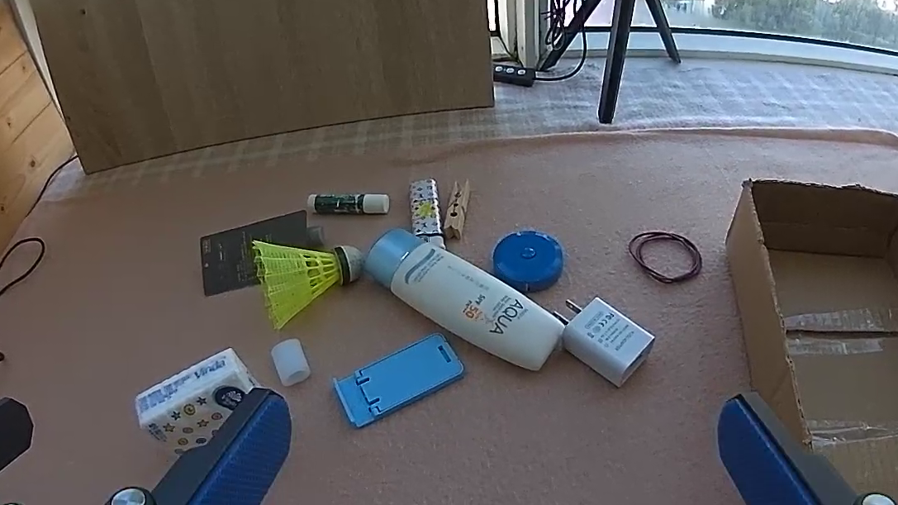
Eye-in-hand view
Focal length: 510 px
Q: If you nudge a selection box from the clothespin to the yellow shuttlecock on this image using arrow keys, do you press right or left?
A: left
Q: If you flipped this picture across its horizontal axis, on which side of the sunscreen bottle at pixel x=466, y=297 would the yellow shuttlecock be: right or left?
A: left
Q: If I exchange the positions of the white charger and the tissue pack, which way does the white charger travel in this photo, right or left?
A: left
Q: To set a cup at the far left of the pair in the image, next to which object should it go, the small white cap at pixel x=289, y=361 or the white charger?
A: the small white cap
Q: A robot must reject the incorrect claim about distance to the camera. Which does it reject: the tissue pack is nearer or the clothespin is nearer?
A: the clothespin is nearer
Q: After rotating the photo 90 degrees clockwise, is the tissue pack higher or lower than the sunscreen bottle at pixel x=466, y=297?
A: higher
